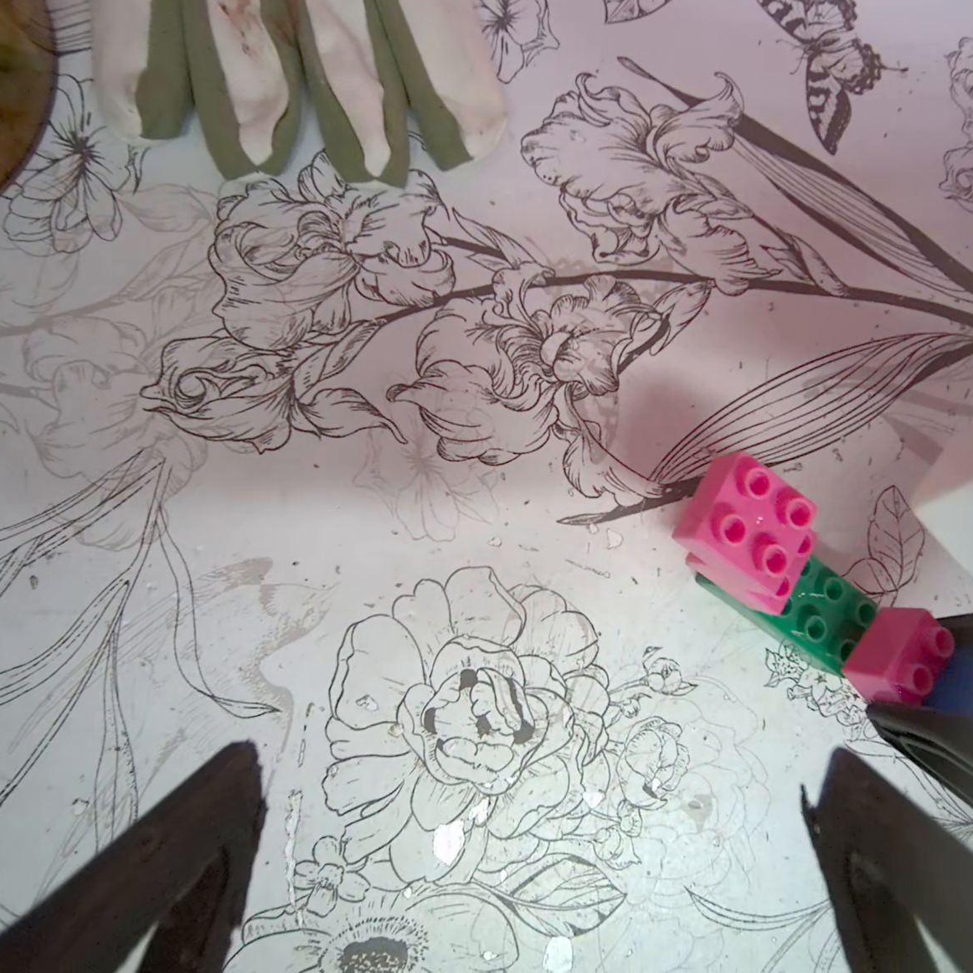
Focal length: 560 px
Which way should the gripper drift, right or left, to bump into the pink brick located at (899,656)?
Right
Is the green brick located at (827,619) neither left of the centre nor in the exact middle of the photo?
Yes
